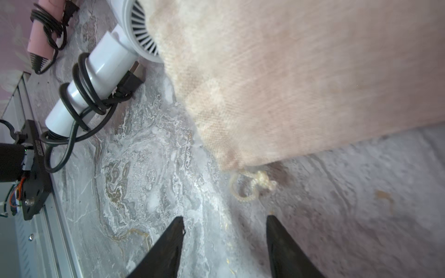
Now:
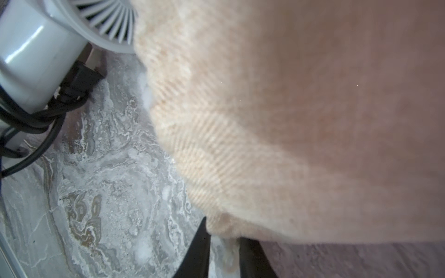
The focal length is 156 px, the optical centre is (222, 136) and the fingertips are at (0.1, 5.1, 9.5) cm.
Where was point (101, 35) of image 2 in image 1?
[145, 51]
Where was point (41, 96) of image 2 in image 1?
[106, 89]
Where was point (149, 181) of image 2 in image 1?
[163, 148]
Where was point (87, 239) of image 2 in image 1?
[116, 196]
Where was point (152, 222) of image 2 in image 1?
[161, 178]
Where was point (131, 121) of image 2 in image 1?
[156, 108]
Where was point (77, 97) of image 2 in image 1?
[126, 94]
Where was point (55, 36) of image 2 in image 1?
[120, 53]
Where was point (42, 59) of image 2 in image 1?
[112, 67]
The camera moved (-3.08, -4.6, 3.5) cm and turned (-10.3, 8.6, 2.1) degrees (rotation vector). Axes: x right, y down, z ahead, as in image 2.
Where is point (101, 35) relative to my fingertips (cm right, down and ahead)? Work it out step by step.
In image 1: (145, 51)
Lens distortion: small, but non-square pixels can throw off triangulation
Depth ~ 8.5 cm
Right of the camera ~ -6.6 cm
Down from the camera ~ -5.1 cm
Offset = (right, down, depth) - fingertips = (-6.6, -5.1, 8.5) - (0.1, 5.1, 9.5) = (-6.7, -10.2, -1.0) cm
Is that point where the fingertips would close? no
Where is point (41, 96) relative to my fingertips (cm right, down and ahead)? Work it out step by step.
In image 1: (106, 89)
Lens distortion: small, but non-square pixels can throw off triangulation
Depth ~ 10.7 cm
Right of the camera ~ -12.5 cm
Down from the camera ~ -2.6 cm
Offset = (right, down, depth) - fingertips = (-12.5, -2.6, 10.7) - (0.1, 5.1, 9.5) = (-12.6, -7.7, 1.2) cm
Is that point where the fingertips would close? no
